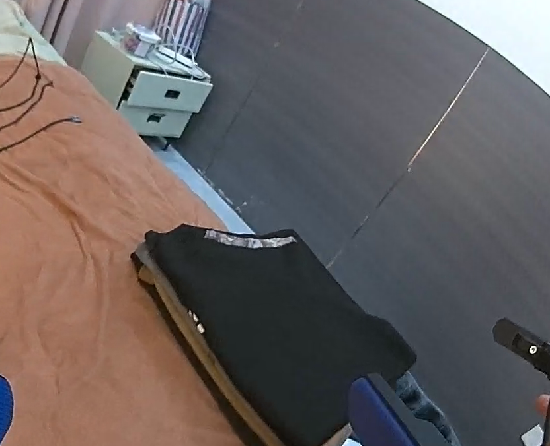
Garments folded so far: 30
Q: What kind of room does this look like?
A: A bedroom
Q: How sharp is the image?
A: Somewhat soft, with little fine detail
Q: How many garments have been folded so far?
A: 30 garments
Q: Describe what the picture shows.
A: A tilted view shows a stack of folded dark clothes on a bed with an orange-brown cover, with a pale nightstand and a dark wall behind it.
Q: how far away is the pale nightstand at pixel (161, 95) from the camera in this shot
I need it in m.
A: Approximately 1.48 meters.
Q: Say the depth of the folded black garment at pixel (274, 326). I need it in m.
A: Close to 0.49 meters.
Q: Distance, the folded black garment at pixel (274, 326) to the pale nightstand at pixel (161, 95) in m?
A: I get 1.24 meters.
